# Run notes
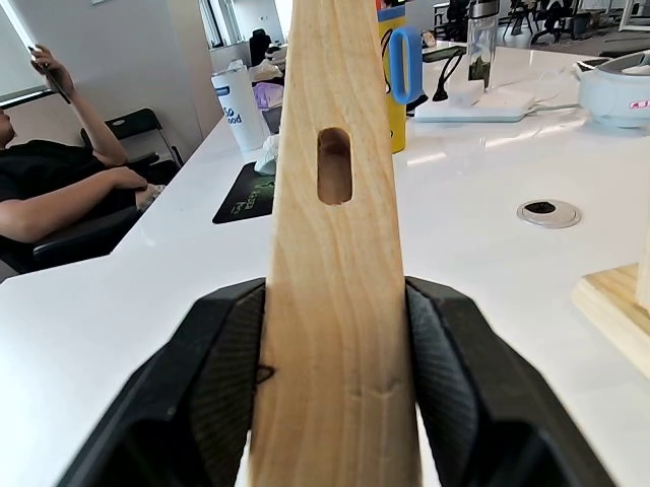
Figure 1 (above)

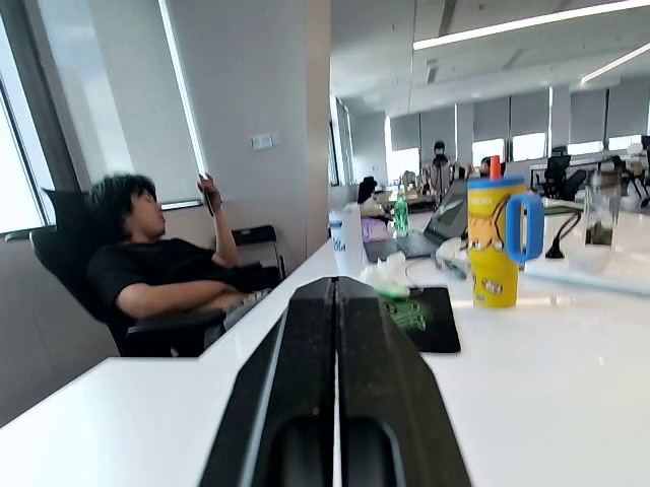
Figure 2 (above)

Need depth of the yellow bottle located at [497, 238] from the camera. 495 mm.
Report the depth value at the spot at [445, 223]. 1081 mm.
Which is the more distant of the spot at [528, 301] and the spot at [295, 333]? The spot at [528, 301].
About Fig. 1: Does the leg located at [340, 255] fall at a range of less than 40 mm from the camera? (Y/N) N.
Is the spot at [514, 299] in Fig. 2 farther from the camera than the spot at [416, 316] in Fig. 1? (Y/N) Y.
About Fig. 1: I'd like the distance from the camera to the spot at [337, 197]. 101 mm.
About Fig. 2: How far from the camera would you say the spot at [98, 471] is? 288 mm.
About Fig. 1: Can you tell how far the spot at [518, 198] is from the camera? 372 mm.
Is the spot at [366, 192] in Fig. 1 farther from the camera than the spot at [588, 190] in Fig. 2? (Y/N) N.
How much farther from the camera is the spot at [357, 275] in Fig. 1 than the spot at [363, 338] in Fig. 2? 22 mm.
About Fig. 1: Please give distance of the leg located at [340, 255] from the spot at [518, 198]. 368 mm.
